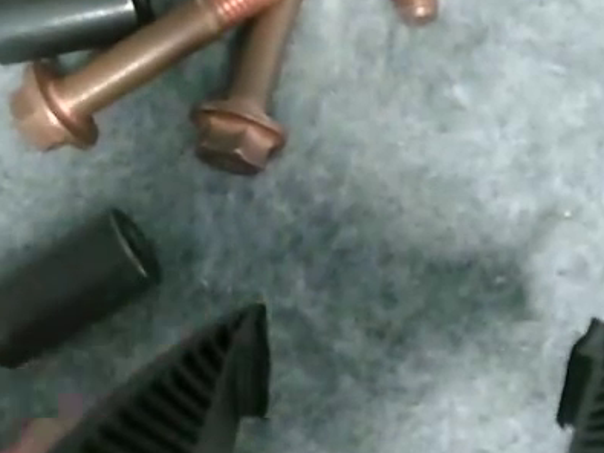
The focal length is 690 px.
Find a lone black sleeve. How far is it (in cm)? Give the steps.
Position in the image: (58, 285)
Endpoints: (39, 251), (86, 328)
Size in the image = √((86 - 39)² + (328 - 251)²) = 90 px
Real size ≈ 1.8 cm
Depth = focal length × real size / size in the image = 690 × 1.8 / 90 = 13.8 cm
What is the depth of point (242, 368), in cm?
11.3
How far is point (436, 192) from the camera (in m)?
0.14
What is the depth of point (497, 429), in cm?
13.3
